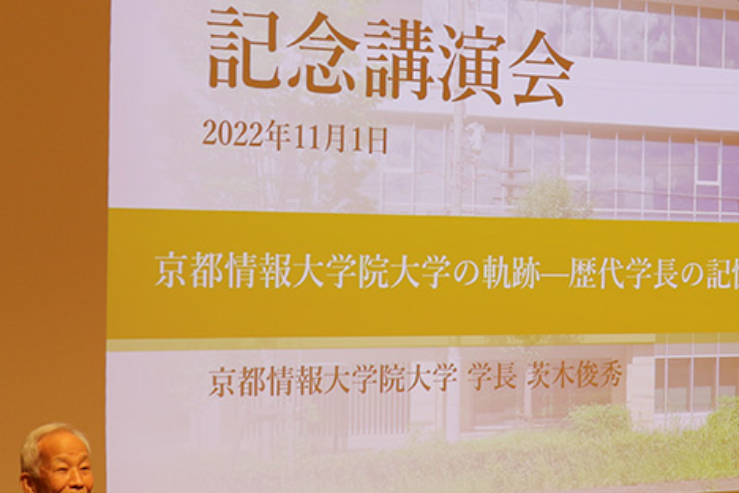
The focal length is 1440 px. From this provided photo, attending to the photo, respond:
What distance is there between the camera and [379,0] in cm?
457

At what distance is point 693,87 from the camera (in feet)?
16.3

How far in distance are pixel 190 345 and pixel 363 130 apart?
0.86 meters

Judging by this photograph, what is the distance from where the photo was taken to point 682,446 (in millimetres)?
4971

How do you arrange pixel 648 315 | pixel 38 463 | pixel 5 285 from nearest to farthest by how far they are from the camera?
pixel 38 463, pixel 5 285, pixel 648 315

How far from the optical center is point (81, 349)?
4.24 m

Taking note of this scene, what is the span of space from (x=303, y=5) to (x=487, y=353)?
4.14 ft

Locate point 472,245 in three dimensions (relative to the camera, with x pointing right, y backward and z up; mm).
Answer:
(337, -4668, 3)

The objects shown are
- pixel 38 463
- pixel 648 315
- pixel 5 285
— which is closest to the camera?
pixel 38 463

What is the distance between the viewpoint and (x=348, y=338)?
4515 millimetres

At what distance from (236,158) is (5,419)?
1005 mm

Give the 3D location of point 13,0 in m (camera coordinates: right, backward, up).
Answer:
(-1.00, -4.13, 0.69)

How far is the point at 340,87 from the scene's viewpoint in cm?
452

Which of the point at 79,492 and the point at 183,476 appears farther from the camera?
the point at 183,476

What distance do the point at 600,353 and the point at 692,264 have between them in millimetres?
481

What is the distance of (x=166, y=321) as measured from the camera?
170 inches

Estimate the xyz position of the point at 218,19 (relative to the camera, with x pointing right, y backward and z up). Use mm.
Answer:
(-453, -4386, 684)

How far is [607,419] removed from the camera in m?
4.85

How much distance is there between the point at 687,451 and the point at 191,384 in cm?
179

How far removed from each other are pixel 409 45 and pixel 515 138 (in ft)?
1.54

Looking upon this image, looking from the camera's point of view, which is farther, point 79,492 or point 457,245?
point 457,245

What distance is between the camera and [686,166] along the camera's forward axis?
4.96 meters

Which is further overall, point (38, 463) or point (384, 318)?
point (384, 318)
